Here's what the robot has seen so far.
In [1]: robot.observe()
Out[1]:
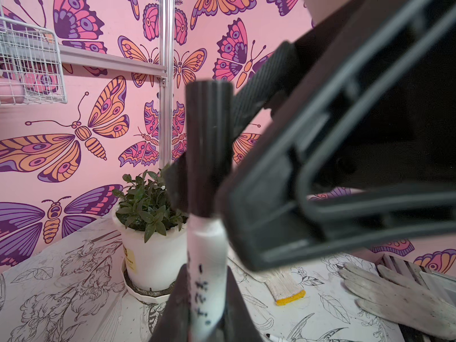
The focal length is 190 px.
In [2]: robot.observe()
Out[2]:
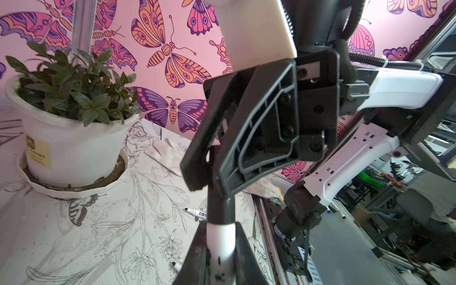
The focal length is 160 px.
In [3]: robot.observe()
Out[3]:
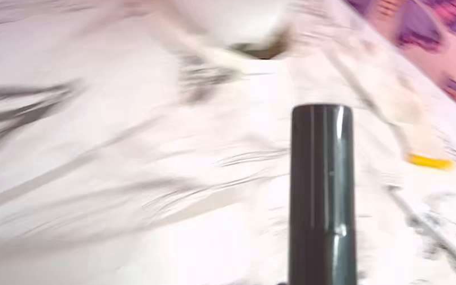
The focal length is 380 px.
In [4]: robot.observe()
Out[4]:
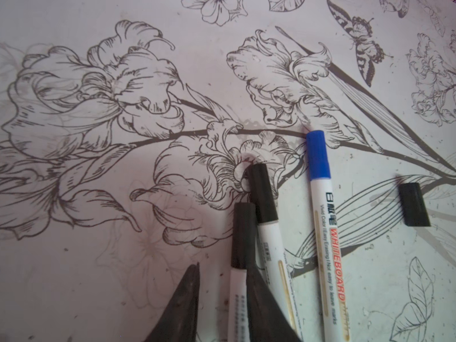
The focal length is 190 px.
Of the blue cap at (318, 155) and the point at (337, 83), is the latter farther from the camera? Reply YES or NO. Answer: YES.
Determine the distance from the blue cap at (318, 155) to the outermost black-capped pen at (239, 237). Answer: 7.9 centimetres.
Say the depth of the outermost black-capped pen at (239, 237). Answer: 11.1 centimetres.
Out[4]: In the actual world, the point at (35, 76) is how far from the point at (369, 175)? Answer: 24.4 centimetres.
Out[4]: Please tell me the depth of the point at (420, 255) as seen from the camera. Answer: 16.7 centimetres.
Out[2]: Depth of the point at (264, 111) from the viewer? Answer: 8.5 centimetres.
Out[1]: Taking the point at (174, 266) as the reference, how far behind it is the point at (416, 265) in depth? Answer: 19.5 centimetres.
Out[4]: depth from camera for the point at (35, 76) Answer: 10.2 centimetres.
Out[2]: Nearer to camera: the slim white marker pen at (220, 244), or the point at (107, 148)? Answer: The slim white marker pen at (220, 244).
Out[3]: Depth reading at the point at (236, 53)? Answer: 32.6 centimetres.
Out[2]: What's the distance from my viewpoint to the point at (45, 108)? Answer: 19.6 centimetres.
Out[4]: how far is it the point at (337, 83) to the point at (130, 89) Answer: 17.8 centimetres.
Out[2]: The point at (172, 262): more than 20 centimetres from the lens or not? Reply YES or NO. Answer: YES.
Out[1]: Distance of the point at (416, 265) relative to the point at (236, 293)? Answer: 69.5 centimetres.
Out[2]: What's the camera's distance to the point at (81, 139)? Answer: 23.9 centimetres.
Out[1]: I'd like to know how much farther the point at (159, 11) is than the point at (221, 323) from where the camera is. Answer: 50.7 centimetres.
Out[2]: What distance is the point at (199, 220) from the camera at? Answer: 36.5 centimetres.
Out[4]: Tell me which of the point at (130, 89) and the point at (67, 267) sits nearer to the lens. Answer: The point at (67, 267).
